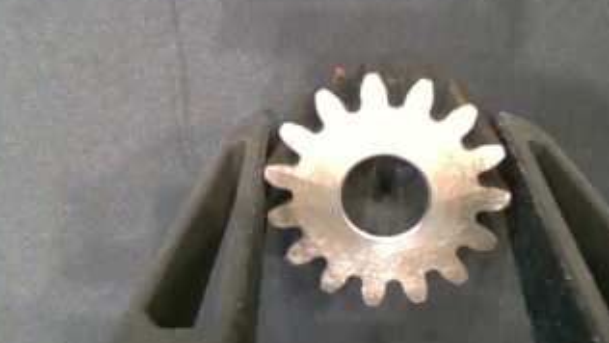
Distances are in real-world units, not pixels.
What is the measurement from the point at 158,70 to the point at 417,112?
0.056 metres

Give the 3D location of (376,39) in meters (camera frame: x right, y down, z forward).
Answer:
(0.014, -0.026, 0.121)

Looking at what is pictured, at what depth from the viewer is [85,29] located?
0.128 metres

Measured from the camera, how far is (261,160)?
10.9 cm

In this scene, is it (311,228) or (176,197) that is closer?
(311,228)

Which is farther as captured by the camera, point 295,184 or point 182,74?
point 182,74

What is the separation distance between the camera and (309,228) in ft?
0.361

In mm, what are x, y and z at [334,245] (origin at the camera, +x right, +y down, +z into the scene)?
(5, 13, 111)

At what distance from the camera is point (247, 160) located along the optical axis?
0.107 metres

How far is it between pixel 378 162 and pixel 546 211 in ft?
0.113

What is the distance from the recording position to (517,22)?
0.382 feet

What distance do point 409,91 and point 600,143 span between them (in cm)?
4.6

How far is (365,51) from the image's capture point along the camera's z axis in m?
0.122

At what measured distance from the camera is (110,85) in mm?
131

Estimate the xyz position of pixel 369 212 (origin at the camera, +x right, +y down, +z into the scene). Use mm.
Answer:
(12, 8, 117)

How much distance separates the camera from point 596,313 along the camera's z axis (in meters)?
0.076

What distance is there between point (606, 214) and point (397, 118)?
35 mm

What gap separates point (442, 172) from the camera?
0.105 m

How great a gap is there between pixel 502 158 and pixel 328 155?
0.029 m

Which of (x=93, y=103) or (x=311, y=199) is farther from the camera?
(x=93, y=103)

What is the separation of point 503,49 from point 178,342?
3.21 inches
